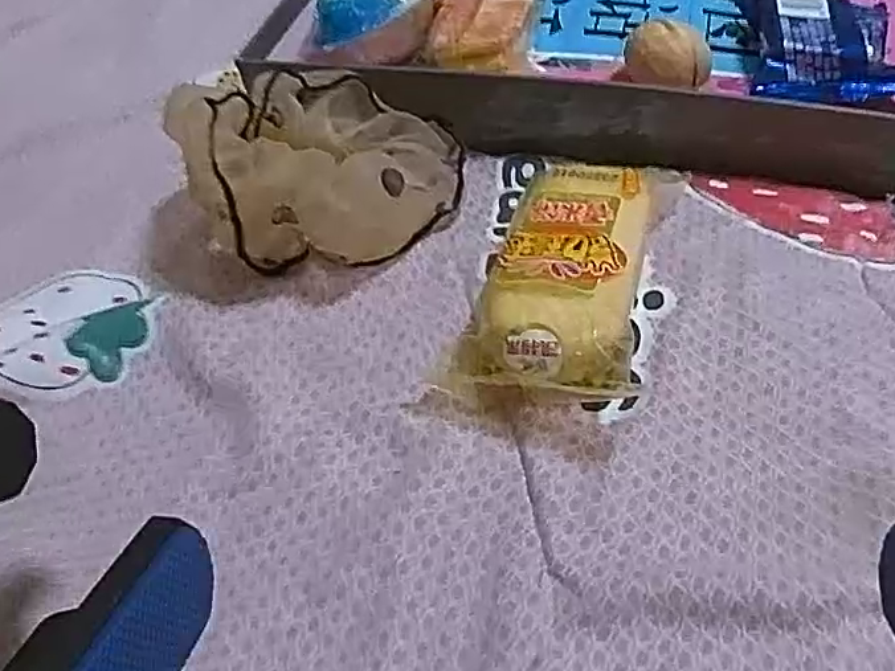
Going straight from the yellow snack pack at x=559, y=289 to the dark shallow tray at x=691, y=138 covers 10.3 cm.
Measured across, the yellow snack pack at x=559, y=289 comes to 3.9 cm.
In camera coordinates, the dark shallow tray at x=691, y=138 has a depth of 28.0 cm.
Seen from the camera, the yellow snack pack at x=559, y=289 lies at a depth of 20.6 cm.
